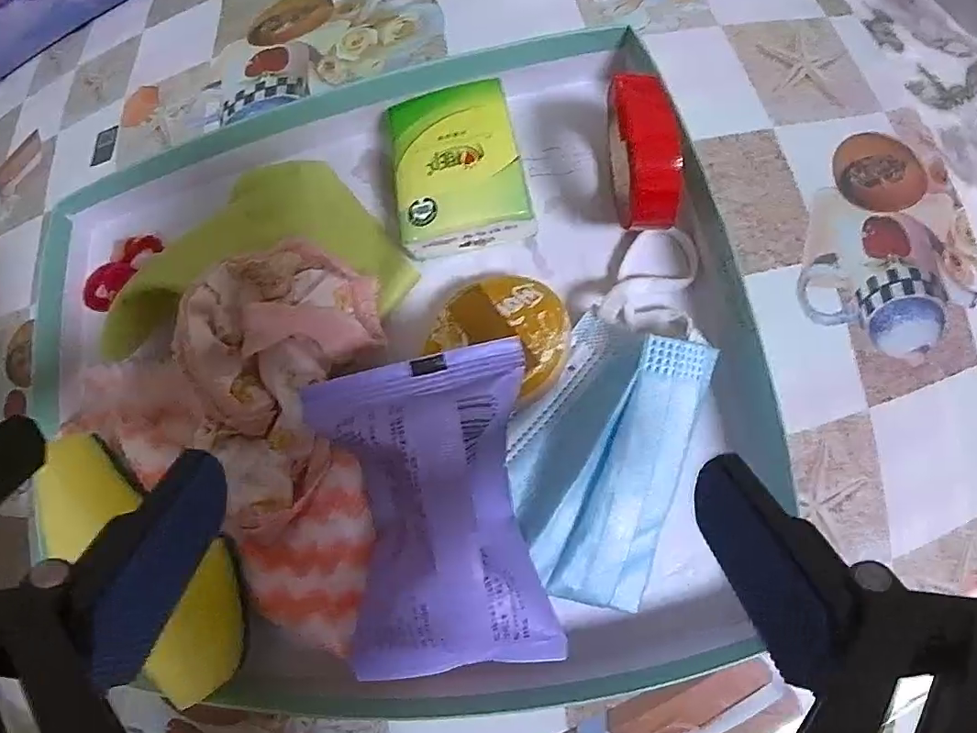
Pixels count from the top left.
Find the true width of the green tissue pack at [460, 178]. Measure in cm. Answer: 4.8 cm
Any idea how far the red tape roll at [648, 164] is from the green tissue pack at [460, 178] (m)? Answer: 0.069 m
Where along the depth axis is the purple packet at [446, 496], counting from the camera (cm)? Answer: 13.1 cm
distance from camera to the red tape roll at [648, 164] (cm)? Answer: 15.9 cm
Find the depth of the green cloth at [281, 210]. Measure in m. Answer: 0.222 m
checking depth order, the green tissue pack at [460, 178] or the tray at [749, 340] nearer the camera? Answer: The tray
